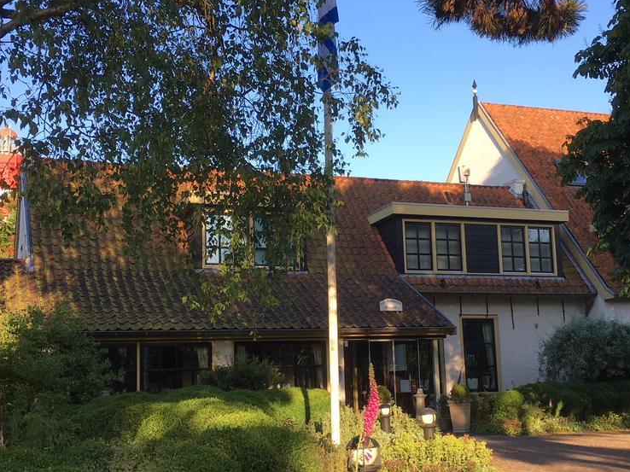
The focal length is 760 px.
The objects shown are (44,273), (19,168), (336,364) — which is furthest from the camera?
(44,273)

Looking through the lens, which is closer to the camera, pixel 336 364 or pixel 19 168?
pixel 19 168

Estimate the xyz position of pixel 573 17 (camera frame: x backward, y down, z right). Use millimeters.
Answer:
(-13120, -3795, 4484)

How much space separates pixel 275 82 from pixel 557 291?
13731 mm

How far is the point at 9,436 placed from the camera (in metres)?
8.76

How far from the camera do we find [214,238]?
9690 mm

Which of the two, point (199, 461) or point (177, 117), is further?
point (177, 117)

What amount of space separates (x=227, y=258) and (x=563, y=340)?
1282cm

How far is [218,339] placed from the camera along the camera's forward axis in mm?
16657

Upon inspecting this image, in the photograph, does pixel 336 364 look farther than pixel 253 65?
Yes

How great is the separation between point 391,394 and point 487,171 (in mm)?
10671

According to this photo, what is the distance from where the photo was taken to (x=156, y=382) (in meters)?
16.3

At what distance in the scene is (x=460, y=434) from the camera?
16749 millimetres

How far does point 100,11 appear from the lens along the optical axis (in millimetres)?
8413

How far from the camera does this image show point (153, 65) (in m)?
8.31

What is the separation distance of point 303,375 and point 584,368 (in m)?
6.94

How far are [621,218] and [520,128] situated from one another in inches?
605

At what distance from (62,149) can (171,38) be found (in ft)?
6.51

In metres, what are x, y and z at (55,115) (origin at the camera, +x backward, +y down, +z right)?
(-7.67, -1.18, -2.54)

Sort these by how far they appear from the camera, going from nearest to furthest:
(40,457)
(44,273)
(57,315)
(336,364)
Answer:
(40,457) → (336,364) → (57,315) → (44,273)

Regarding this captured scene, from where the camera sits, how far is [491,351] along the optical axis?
19871 mm

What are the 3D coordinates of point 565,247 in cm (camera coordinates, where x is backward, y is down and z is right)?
(-2204, 32, 736)

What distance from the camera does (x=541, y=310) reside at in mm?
20414
